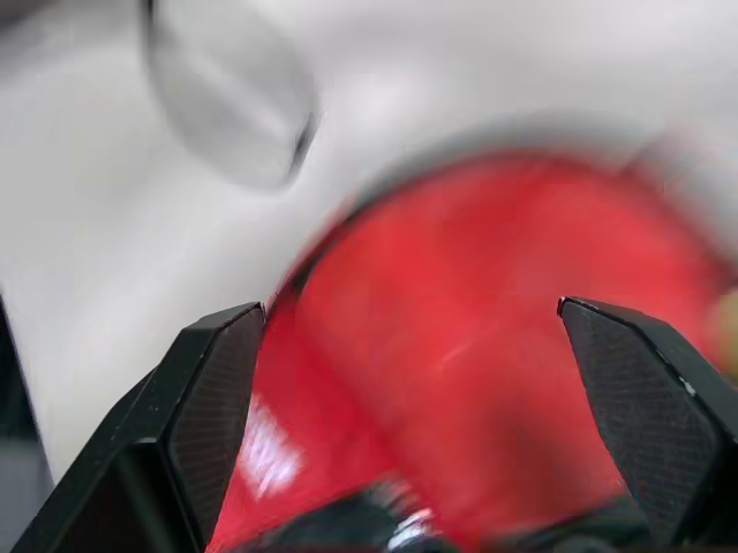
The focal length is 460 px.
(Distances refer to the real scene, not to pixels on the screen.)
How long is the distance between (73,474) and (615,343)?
0.088 metres

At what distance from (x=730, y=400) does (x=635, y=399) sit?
0.049ft

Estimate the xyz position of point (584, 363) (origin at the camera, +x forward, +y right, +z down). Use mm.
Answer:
(96, 47, 19)

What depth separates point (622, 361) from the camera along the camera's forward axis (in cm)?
8.0

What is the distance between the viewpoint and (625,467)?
0.079 metres

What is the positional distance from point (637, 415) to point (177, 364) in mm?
76

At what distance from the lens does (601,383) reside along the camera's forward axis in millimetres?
88

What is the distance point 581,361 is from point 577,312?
1.1cm

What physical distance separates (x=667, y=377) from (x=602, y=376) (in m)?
0.020

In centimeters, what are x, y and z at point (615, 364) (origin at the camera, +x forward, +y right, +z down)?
(8.3, 4.6, 1.6)

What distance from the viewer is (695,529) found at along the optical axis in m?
0.064

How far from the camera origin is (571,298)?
0.104m

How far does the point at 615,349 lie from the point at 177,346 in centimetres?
7.8

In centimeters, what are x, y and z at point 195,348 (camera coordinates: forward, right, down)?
(7.3, -2.7, 1.2)

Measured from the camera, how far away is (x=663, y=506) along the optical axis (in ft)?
0.227

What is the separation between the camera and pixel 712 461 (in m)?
0.060

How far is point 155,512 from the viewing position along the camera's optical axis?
0.202 ft

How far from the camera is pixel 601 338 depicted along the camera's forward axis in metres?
0.088
